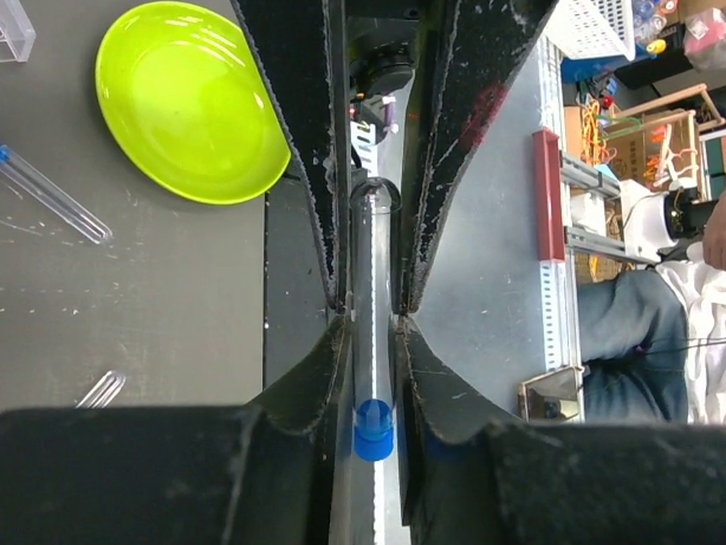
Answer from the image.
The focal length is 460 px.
Checking the surface at (453, 82) against the surface at (277, 146), the one with less depth is the surface at (453, 82).
The surface at (368, 362) and the surface at (517, 188) sit about 24.3 inches from each other.
Measured from the camera, the surface at (517, 188) is 26.7 inches away.
As far as I can tell, the surface at (480, 415) is 2.8 inches from the camera.
The 3D distance between the surface at (407, 368) and the surface at (277, 146) comes to 12.9 inches.
Relative to the camera, the surface at (50, 5) is deeper than the surface at (407, 368) by 7.8 inches.
Looking through the camera, the surface at (368, 362) is about 4.9 inches away.
The estimated distance from the surface at (453, 82) to the surface at (50, 5) is 13.3 inches.
